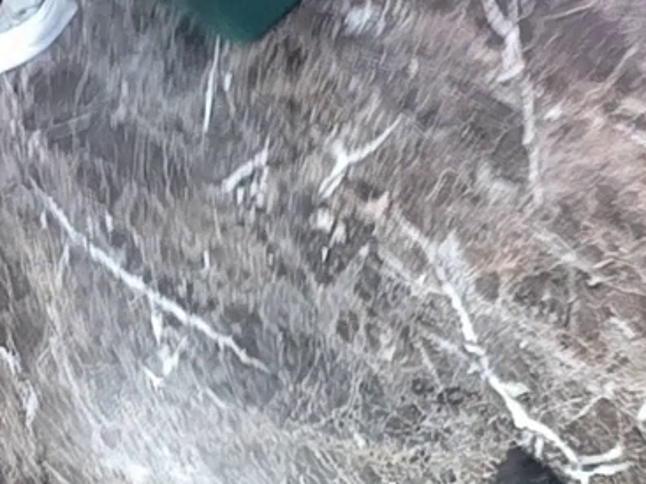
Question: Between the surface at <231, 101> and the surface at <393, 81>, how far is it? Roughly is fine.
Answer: 122 millimetres.

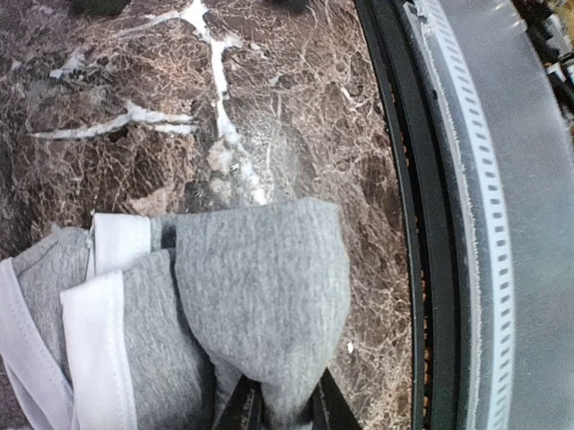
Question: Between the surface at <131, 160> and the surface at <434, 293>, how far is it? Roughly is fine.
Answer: 171 millimetres.

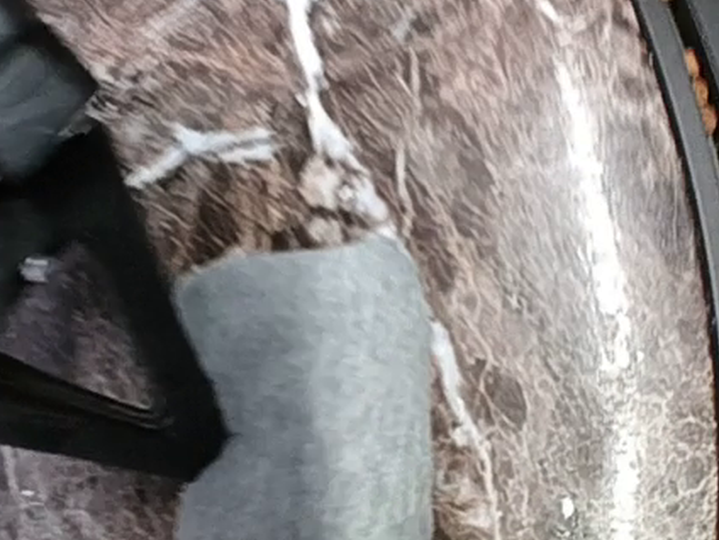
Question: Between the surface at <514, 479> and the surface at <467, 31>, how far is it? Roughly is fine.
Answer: 119 millimetres.

